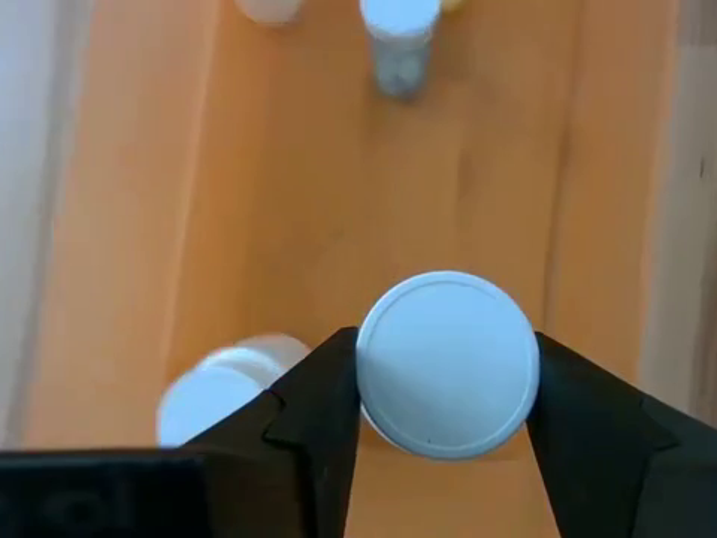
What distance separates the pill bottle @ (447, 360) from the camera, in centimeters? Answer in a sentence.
The estimated depth of the pill bottle @ (447, 360) from the camera is 9.2 cm.
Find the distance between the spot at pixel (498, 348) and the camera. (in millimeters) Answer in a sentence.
Along the camera's viewing axis, the spot at pixel (498, 348) is 91 mm out.
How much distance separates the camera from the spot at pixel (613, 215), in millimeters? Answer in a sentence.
Seen from the camera, the spot at pixel (613, 215) lies at a depth of 210 mm.
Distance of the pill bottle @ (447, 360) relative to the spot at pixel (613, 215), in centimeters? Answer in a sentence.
The real-world distance between the spot at pixel (613, 215) and the pill bottle @ (447, 360) is approximately 16.0 cm.
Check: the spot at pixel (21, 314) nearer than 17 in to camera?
Yes
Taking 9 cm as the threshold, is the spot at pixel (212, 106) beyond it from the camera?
Yes
